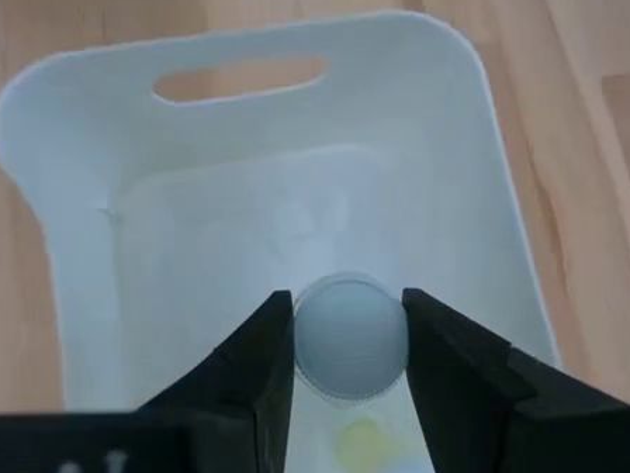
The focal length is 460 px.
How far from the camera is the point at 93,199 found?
0.573ft

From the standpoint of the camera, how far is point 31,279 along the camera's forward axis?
0.19 m

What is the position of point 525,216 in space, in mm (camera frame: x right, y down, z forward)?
(95, -9, 206)

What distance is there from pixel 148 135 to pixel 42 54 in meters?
0.09

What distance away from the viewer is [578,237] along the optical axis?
20.5 cm

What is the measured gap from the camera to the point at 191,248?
7.55 inches

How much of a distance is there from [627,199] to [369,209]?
0.12 meters

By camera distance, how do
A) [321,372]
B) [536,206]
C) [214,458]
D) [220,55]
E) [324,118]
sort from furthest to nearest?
[536,206], [324,118], [220,55], [321,372], [214,458]

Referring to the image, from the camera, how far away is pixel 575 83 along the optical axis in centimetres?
22.1

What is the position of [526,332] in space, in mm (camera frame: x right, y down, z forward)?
(65, 30, 140)

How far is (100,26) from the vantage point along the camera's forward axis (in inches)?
8.29

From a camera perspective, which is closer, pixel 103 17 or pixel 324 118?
pixel 324 118

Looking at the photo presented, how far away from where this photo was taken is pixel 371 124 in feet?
0.64

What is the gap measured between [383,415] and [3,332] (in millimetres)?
158

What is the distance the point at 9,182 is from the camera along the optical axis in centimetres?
19.4

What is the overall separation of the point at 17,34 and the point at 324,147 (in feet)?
0.50

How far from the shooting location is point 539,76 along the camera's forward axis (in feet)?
0.72

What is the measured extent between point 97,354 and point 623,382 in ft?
0.72

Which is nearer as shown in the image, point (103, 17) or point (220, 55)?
point (220, 55)

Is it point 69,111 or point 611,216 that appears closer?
point 69,111

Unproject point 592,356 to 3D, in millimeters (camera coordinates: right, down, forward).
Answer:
(119, 52, 195)

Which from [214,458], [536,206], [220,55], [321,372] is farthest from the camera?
[536,206]

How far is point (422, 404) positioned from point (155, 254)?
13.7cm
